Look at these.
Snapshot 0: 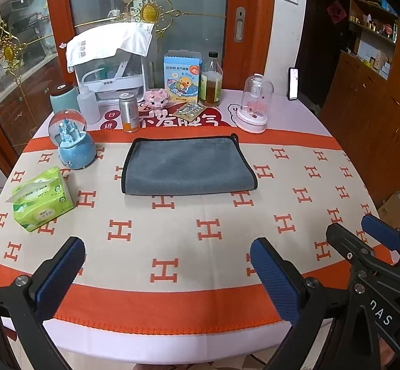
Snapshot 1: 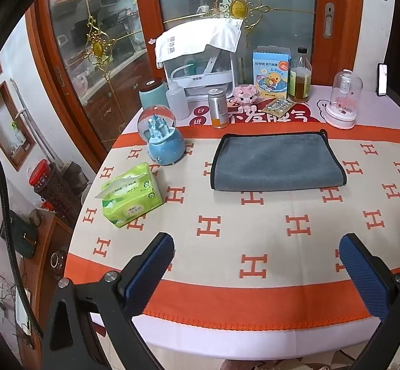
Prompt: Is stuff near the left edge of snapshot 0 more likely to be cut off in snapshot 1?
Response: no

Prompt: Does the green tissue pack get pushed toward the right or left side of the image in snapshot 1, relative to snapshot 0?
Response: right

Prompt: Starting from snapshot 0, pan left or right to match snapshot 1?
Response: left

